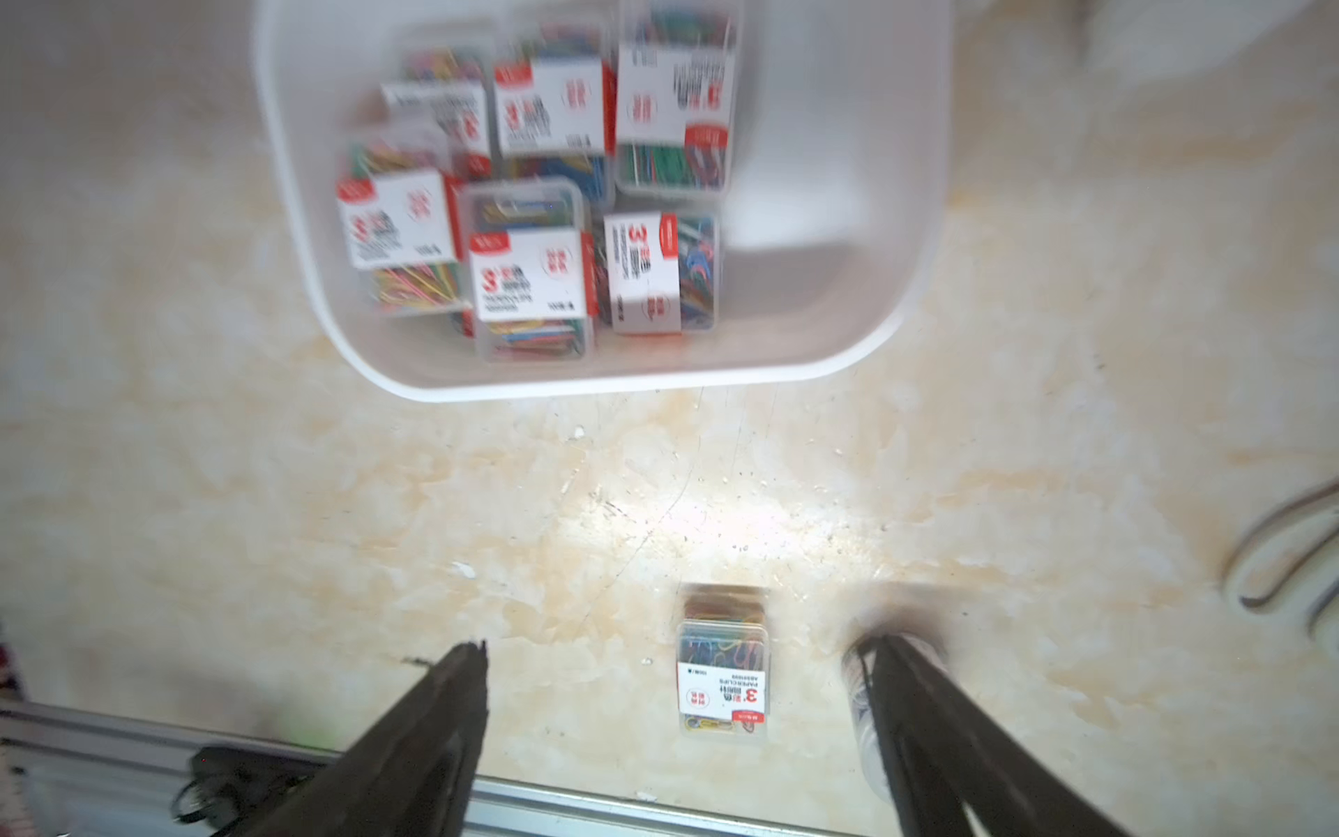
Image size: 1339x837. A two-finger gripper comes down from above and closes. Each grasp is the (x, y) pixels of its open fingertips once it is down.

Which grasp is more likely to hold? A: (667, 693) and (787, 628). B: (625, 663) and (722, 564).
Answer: A

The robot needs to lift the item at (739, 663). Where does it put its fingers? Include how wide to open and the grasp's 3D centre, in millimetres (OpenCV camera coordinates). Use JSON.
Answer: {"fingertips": [[665, 658], [786, 664]], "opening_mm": 72, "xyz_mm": [30, 139, 279]}

